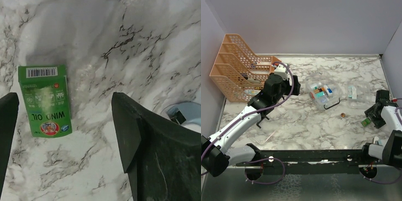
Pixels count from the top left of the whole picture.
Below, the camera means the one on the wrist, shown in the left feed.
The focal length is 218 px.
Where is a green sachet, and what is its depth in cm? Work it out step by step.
Position in the image: (45, 100)
Opposite edges: (24, 103), (69, 98)
Size in the image = √((69 - 24)² + (103 - 98)²) = 45 px
Actual size ≈ 3.4 cm
Depth = focal length · actual size / size in the image = 218 · 3.4 / 45 = 16.5 cm
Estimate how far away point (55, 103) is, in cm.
16.0
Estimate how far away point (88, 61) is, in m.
0.169
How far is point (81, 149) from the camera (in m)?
0.212
